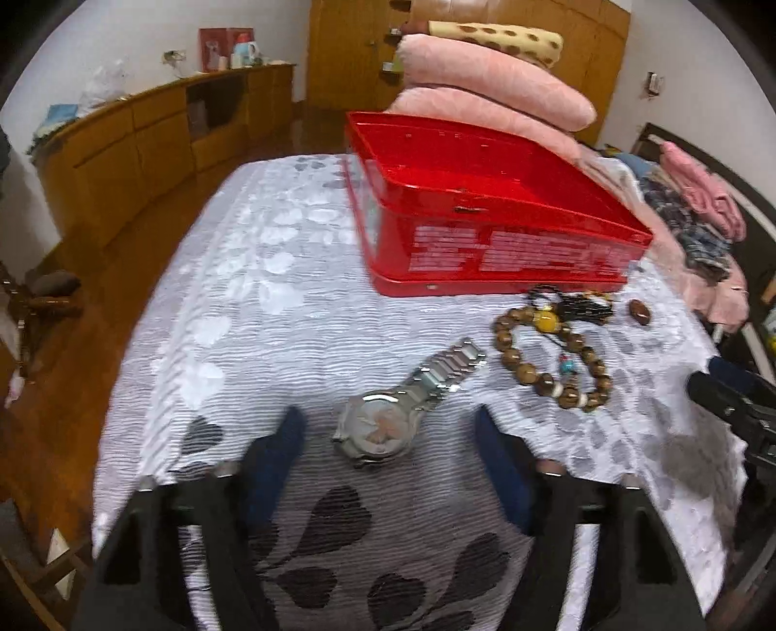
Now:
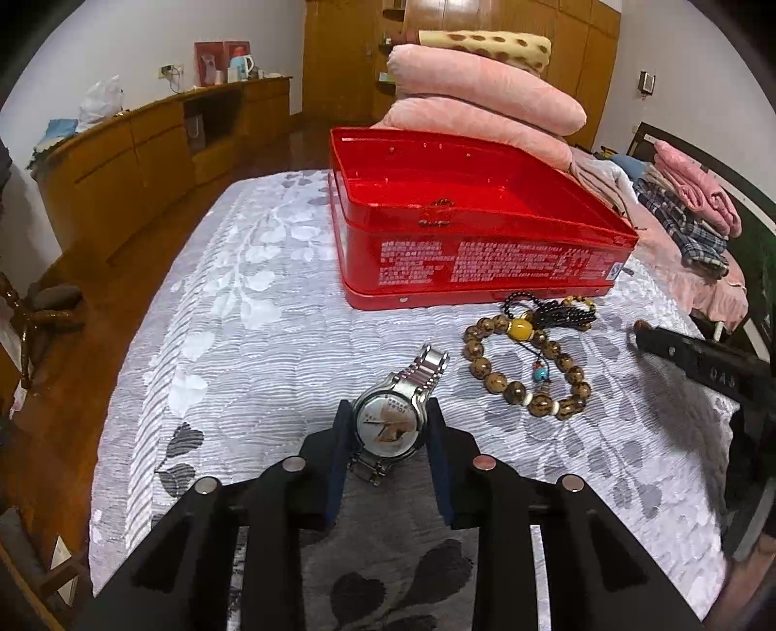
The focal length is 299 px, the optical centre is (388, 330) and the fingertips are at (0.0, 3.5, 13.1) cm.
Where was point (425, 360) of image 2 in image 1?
[459, 349]
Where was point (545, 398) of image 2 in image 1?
[573, 390]
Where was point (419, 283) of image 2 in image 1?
[449, 270]
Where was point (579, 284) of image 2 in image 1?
[597, 279]
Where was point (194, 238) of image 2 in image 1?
[203, 219]
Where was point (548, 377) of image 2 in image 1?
[574, 369]
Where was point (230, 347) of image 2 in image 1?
[248, 332]
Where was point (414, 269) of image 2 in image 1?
[446, 256]
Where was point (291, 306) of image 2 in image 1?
[313, 290]
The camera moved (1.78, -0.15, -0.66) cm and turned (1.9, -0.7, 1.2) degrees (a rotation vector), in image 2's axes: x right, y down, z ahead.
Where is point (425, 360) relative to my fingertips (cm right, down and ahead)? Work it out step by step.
Same point in image 1: (459, 349)
Lens distortion: small
With the camera's turn undone = (459, 349) rotated by (-1.9, 0.7, -1.2) degrees = (464, 358)
Parallax in x = 464 - 425 = 39 px
Pixels from centre = 464 - 388 = 76 px
Depth = (focal length × move right - pixels from centre × move ahead) / parallax = (299 × 1.78 - 76 × (-0.66)) / 39 = (532.22 - (-50.16)) / 39 = 582.38 / 39 = 14.9 cm
Right of the camera = (x - centre x) × depth / focal length = (425 - 388) × 14.9 / 299 = 1.8 cm
Down from the camera = (y - centre y) × depth / focal length = (360 - 330) × 14.9 / 299 = 1.5 cm
Offset = (right, down, depth) - fingertips = (1.8, 1.5, 14.9) - (0.0, 3.5, 13.1) = (1.8, -2.0, 1.8) cm
Between the fingers? no
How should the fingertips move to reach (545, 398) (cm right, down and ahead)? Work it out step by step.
Same point in image 1: (573, 390)
Lens distortion: too large to triangulate
Depth by eye ≈ 13.7 cm
Right of the camera ≈ 8.2 cm
Down from the camera ≈ 3.5 cm
Offset = (right, down, depth) - fingertips = (8.2, 3.5, 13.7) - (0.0, 3.5, 13.1) = (8.2, 0.0, 0.6) cm
Between the fingers? no
